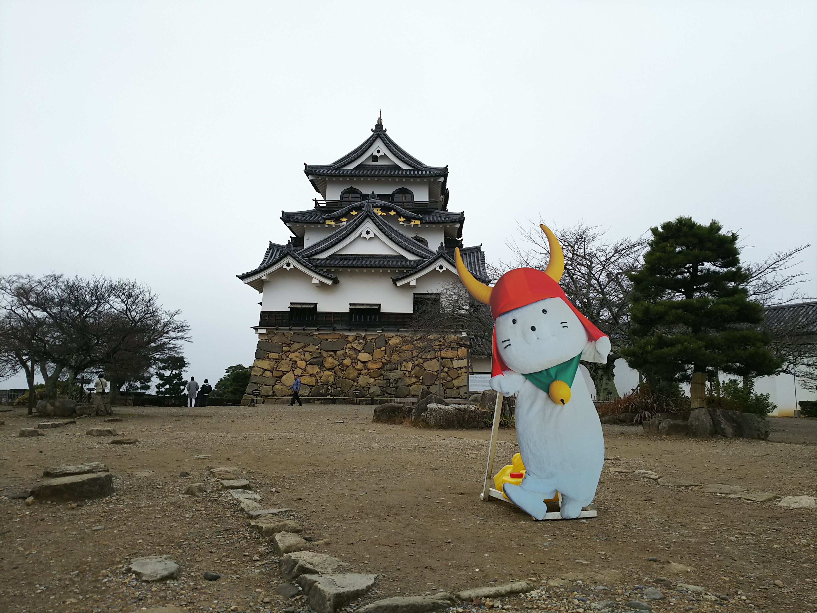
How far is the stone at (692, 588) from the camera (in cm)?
225.4
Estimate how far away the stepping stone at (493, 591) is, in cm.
235.5
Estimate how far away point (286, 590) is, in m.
2.225
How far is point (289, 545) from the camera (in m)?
2.772
